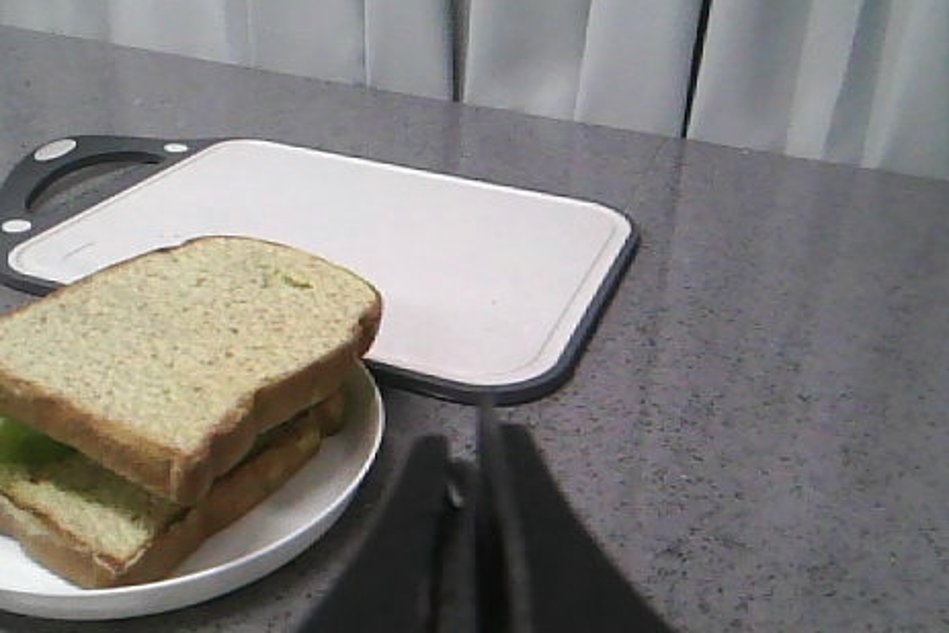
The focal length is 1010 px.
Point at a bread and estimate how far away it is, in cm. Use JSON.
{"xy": [160, 359], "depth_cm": 35.3}
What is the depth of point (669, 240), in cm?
62.4
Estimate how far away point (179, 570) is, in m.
0.34
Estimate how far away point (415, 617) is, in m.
0.08
